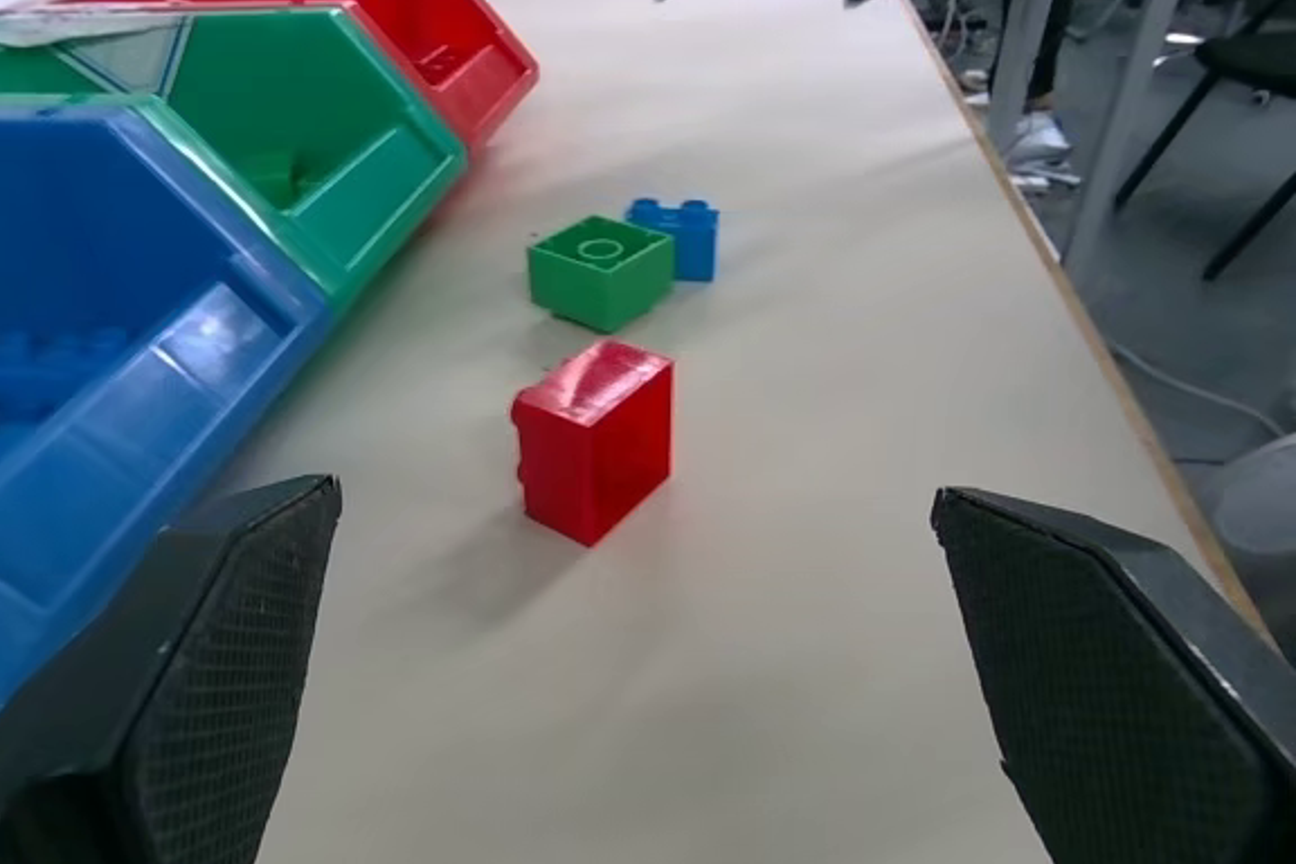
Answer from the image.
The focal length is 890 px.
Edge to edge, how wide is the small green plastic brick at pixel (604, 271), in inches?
1.7 in

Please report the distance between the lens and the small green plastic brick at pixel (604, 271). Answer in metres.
0.260 m

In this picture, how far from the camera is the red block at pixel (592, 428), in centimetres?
17.9 cm

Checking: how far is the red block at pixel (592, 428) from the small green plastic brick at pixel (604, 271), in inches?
3.7 in

